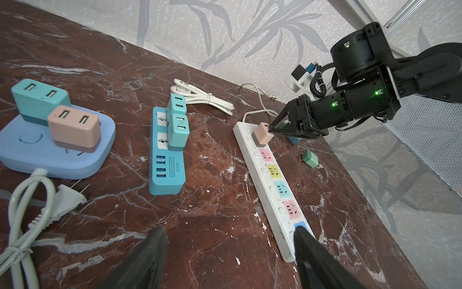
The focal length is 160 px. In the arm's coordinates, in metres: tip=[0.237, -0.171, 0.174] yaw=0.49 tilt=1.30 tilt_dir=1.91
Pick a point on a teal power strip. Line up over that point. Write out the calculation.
Teal power strip: pixel (166, 172)
Spot straight below the gripper: (161, 281)
Offset right in the picture: about -0.034 m, after correcting for the viewing angle (in raw pixels, the point is right of the landing spot)
Offset up in the picture: about 0.119 m
Picture right, in the arm's axes = (cos(yaw), sin(yaw)) = (cos(0.49), sin(0.49)) = (0.882, 0.471)
Picture up, in the arm's axes = (-sin(yaw), cos(yaw)) = (-0.471, 0.882)
Move = offset right * picture right + offset up * picture up = -0.034 * (0.882, 0.471) + 0.119 * (-0.471, 0.882) = (-0.086, 0.089) m
New position = tip + move = (0.237, -0.171) + (-0.086, 0.089) = (0.151, -0.082) m
Distance to move = sqrt((-0.086)^2 + 0.089^2) = 0.124 m
Already lined up (within 0.02 m)? 0.124 >= 0.02, so no
